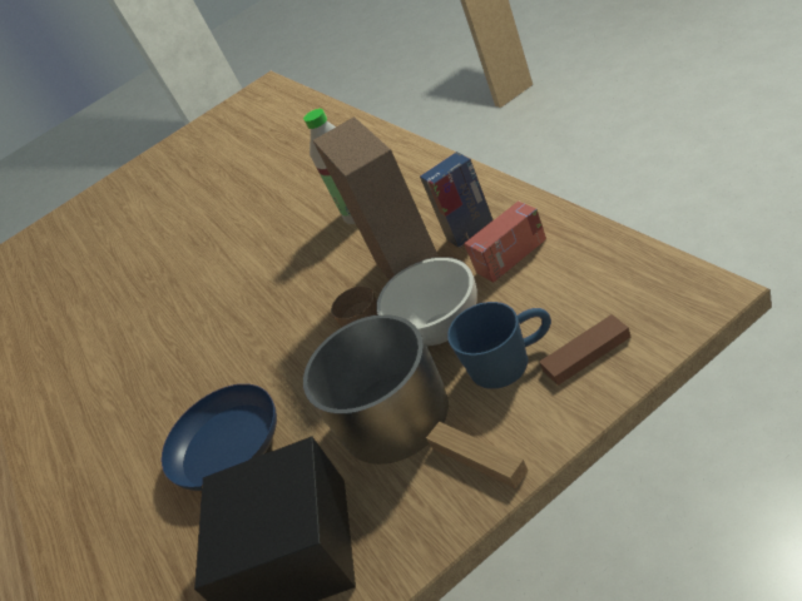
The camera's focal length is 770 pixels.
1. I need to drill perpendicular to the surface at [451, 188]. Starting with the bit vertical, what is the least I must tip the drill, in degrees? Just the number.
90
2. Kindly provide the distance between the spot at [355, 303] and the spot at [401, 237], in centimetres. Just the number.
14
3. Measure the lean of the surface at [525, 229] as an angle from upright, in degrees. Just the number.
0
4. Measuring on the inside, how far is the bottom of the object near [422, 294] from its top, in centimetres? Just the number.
6
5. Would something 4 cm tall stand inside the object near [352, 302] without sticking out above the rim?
nope
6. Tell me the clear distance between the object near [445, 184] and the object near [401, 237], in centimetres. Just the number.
4
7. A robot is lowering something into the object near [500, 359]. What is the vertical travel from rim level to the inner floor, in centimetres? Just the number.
5
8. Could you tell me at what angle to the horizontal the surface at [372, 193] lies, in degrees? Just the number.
90
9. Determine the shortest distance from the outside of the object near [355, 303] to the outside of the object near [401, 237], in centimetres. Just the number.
3
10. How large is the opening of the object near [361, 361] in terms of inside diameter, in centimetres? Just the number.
12
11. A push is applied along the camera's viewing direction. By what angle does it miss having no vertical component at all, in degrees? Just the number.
38
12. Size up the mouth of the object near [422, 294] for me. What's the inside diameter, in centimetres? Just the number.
11
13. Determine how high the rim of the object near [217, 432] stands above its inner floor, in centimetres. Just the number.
2
